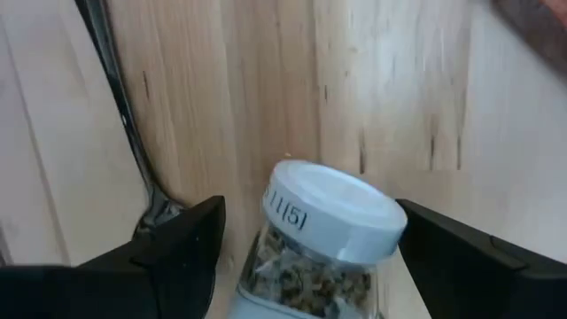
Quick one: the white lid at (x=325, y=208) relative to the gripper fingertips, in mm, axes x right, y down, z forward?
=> (1, -6, -30)
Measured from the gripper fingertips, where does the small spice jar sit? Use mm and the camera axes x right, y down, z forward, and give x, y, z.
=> (3, 0, -30)
